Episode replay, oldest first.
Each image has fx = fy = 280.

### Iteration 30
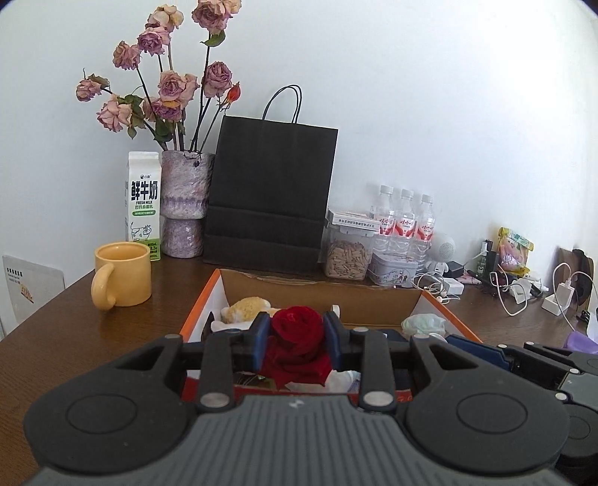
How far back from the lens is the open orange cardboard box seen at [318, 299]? 410 millimetres
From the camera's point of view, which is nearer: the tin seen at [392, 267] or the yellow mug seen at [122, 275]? The yellow mug
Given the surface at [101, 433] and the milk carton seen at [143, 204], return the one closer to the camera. The surface at [101, 433]

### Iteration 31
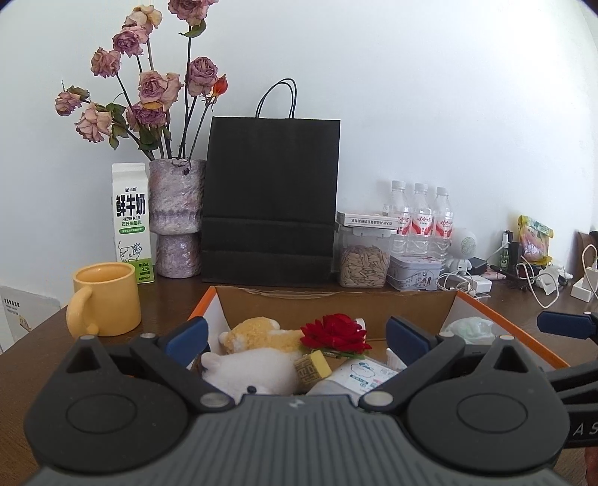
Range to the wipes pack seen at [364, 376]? 193 millimetres

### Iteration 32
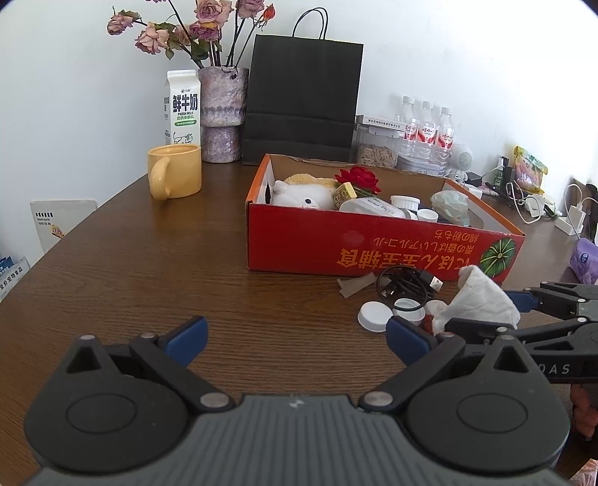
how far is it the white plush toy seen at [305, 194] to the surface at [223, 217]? 131 millimetres
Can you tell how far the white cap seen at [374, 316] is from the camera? 220 millimetres
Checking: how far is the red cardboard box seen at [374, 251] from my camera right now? 262 millimetres

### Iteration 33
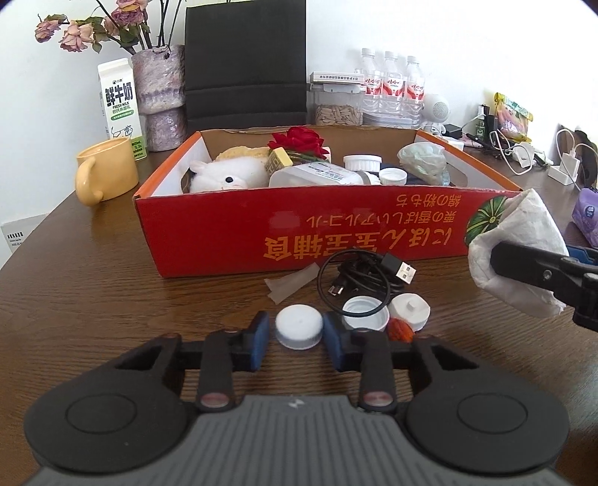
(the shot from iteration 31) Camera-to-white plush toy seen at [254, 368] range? 193 millimetres
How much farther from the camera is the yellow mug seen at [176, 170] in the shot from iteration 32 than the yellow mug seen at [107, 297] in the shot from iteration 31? 120 millimetres
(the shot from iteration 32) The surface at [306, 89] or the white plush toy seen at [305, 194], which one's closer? The white plush toy seen at [305, 194]
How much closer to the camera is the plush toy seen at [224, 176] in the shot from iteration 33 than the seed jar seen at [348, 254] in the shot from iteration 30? 377 millimetres
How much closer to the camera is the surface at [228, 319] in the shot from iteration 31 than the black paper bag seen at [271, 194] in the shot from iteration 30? 252 millimetres
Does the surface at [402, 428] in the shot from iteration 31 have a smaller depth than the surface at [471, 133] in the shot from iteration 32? Yes
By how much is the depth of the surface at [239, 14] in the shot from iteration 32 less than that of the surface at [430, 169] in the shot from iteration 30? 277 millimetres
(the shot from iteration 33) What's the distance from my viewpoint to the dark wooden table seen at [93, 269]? 216 millimetres
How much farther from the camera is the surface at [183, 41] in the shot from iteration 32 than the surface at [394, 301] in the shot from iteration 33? 320 millimetres
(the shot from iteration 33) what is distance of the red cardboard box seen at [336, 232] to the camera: 196 millimetres
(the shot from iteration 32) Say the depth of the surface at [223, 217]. 380 millimetres
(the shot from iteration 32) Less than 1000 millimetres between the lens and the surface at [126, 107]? Yes
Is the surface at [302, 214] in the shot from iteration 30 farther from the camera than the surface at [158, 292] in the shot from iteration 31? Yes
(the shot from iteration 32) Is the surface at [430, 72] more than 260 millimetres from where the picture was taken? Yes
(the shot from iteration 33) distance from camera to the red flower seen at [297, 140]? 255 millimetres
